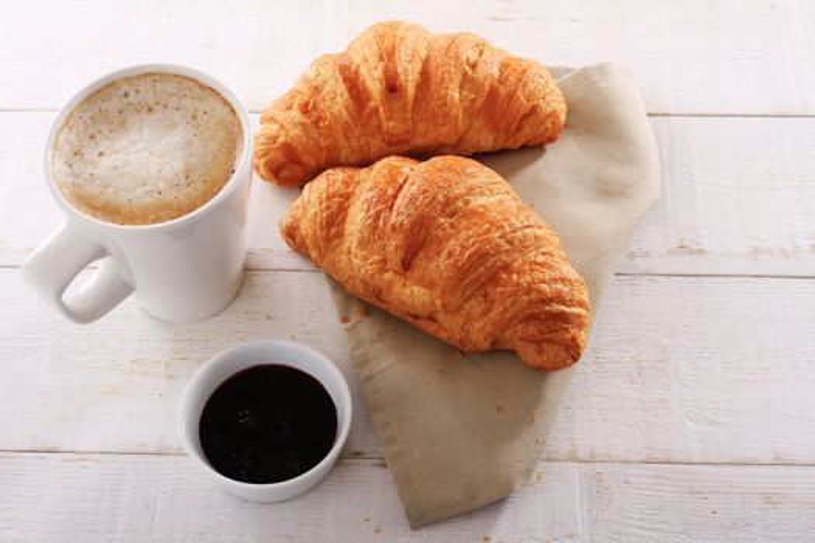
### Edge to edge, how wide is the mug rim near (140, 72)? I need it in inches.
3.5 inches.

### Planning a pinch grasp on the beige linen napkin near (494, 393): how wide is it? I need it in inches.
4.9 inches.

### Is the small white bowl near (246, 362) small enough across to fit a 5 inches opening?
Yes.

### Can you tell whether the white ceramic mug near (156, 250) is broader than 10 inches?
No.

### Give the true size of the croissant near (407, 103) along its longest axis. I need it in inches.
5.7 inches.

